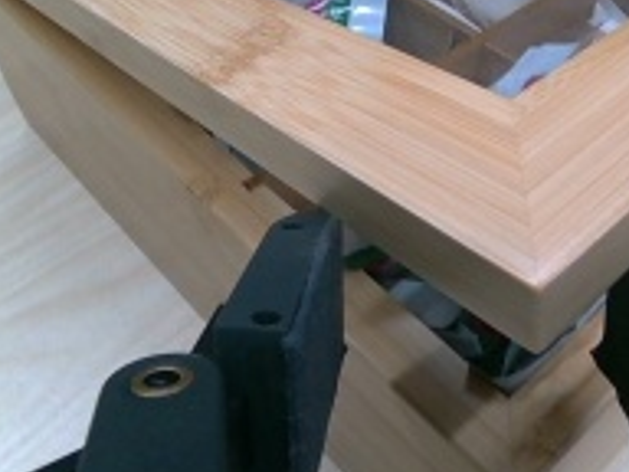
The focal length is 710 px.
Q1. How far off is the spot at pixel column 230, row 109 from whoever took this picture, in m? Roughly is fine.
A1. The spot at pixel column 230, row 109 sits about 0.11 metres away.

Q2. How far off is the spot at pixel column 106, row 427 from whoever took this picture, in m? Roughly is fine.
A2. The spot at pixel column 106, row 427 sits about 0.07 metres away.

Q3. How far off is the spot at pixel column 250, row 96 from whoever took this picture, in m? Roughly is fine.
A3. The spot at pixel column 250, row 96 sits about 0.11 metres away.

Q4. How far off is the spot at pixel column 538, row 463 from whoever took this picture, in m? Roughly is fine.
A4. The spot at pixel column 538, row 463 sits about 0.11 metres away.

